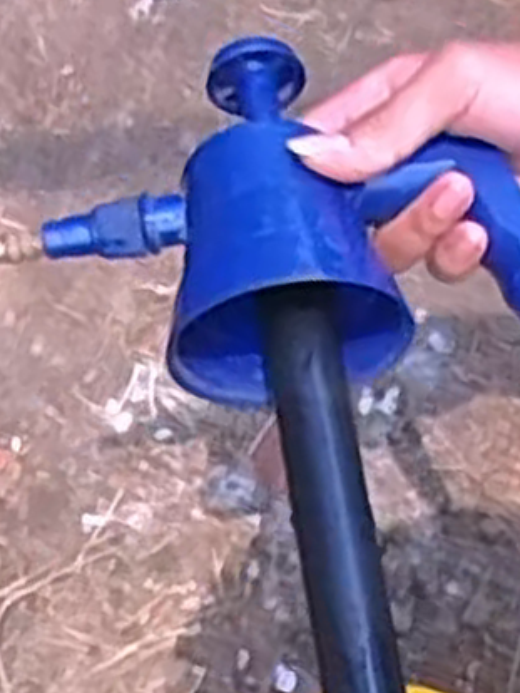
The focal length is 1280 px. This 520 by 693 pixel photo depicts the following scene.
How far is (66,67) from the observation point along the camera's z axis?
2.936 feet

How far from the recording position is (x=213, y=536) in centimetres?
68.9

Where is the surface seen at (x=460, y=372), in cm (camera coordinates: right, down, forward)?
(11.3, 1.5, 71.7)

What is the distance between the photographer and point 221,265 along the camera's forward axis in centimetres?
39.2

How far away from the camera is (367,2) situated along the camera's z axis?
34.66 inches

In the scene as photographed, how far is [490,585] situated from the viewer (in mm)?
648

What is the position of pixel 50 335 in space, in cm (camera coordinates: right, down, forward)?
(-12.3, -0.6, 77.2)

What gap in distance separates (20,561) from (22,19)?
415 millimetres

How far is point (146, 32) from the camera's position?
2.961ft

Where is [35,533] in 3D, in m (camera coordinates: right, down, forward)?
(-0.122, 0.102, 0.708)

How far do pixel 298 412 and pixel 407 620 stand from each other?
298 mm

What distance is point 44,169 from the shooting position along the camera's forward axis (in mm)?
846

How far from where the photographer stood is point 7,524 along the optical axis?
713 millimetres

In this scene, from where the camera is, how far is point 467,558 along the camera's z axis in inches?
25.89
